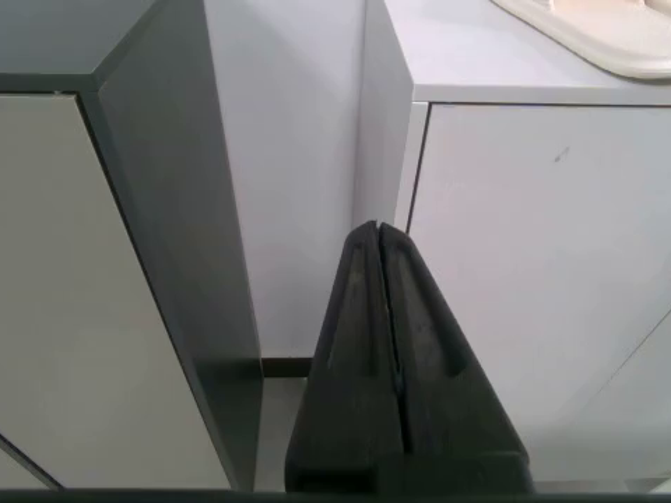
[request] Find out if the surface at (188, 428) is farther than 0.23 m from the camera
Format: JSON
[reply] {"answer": true}
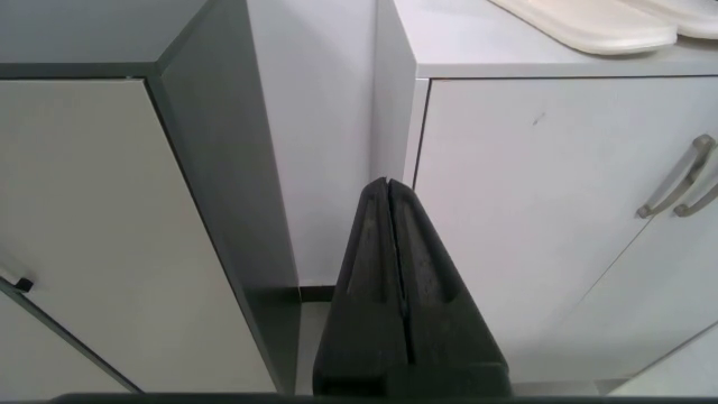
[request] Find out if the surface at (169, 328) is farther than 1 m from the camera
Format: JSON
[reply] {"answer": false}
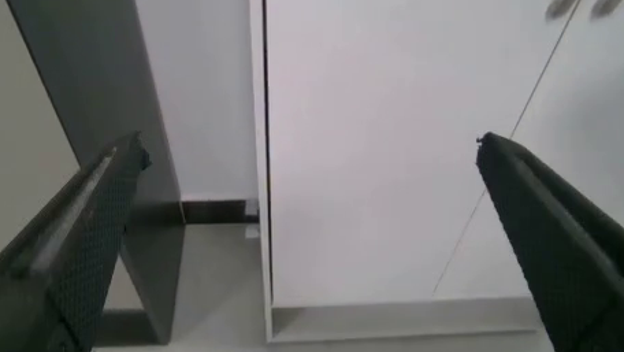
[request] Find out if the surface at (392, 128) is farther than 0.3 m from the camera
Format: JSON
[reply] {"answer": true}
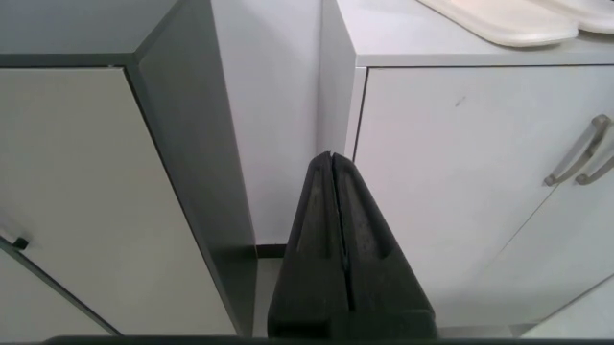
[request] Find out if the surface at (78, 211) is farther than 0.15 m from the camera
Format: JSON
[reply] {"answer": true}
